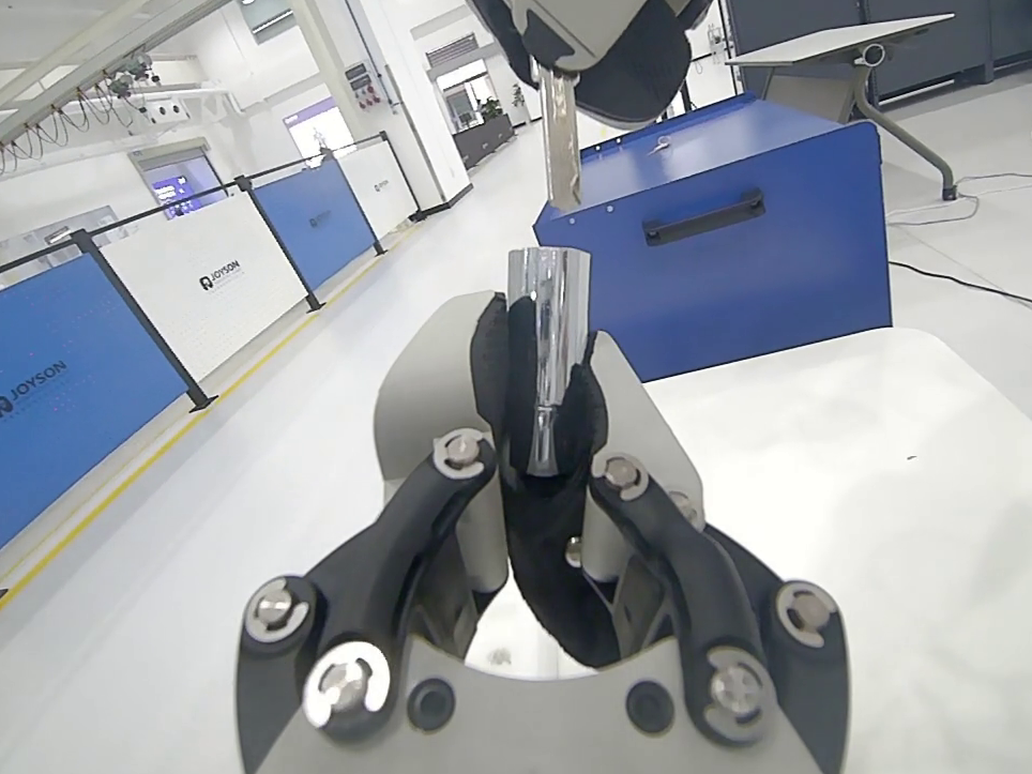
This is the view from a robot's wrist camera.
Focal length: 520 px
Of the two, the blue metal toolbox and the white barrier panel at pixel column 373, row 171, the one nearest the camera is the blue metal toolbox.
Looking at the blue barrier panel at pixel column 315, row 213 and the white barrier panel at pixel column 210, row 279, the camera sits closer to the white barrier panel.
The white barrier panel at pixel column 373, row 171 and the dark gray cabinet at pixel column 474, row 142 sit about 272.0 centimeters from each other.
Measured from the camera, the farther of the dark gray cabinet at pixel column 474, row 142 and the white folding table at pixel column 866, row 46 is the dark gray cabinet.
